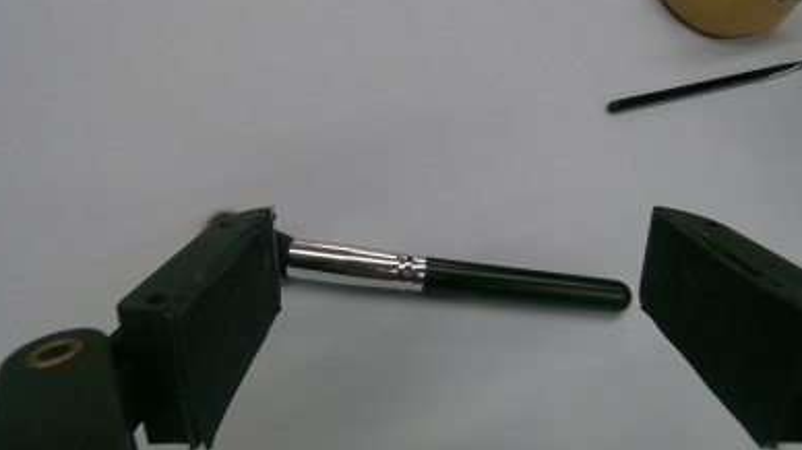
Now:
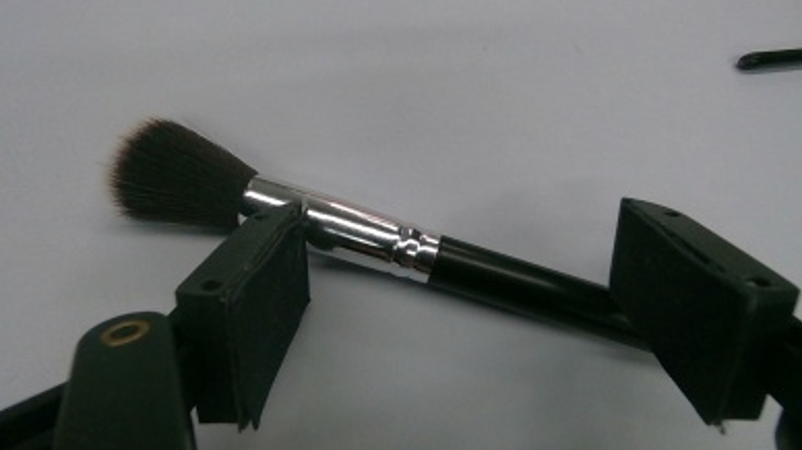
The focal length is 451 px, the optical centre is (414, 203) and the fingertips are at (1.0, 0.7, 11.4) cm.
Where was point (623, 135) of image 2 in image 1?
[546, 168]
